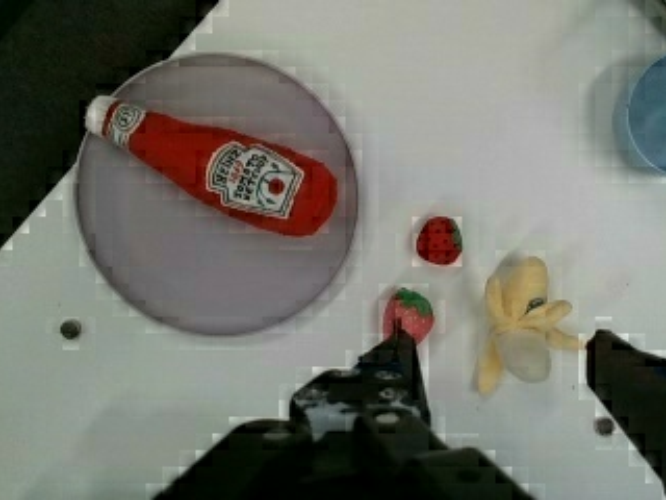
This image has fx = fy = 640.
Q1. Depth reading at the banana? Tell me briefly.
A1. 538 mm.

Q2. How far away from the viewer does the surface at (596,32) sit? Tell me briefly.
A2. That's 563 mm.

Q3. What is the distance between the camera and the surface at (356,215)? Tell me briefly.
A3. Maybe 572 mm.

